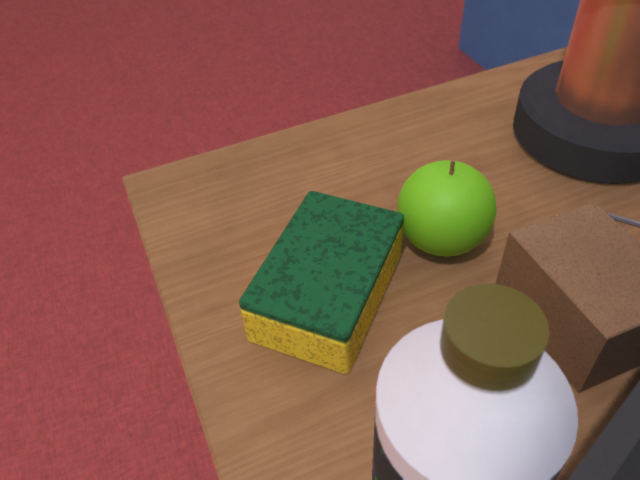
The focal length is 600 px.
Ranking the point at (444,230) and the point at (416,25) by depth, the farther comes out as the point at (416,25).
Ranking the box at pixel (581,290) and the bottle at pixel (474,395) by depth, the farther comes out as the box.
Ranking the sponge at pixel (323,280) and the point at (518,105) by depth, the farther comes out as the point at (518,105).
